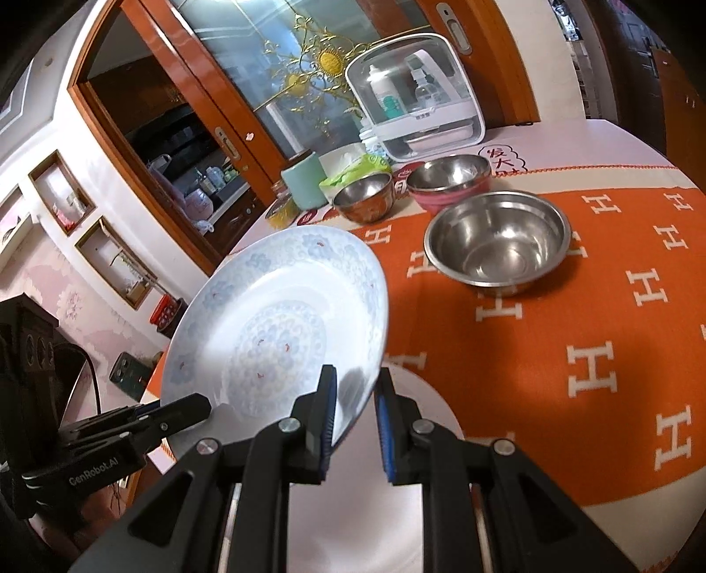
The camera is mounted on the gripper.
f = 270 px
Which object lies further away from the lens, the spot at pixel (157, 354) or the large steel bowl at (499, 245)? spot at pixel (157, 354)
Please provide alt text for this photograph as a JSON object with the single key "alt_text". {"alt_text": "A black gripper at a dining table with a patterned white plate, metal bowls and an orange table covering marked with white letter H shapes."}
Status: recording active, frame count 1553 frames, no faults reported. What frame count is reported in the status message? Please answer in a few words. 1553 frames
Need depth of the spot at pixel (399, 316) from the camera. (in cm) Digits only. 28.1
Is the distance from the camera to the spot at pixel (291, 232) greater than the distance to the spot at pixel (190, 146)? No.
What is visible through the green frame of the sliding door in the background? The frame is reddish-brown, not green; a kitchen is visible.
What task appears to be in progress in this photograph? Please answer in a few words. Handling a plate with a gripper
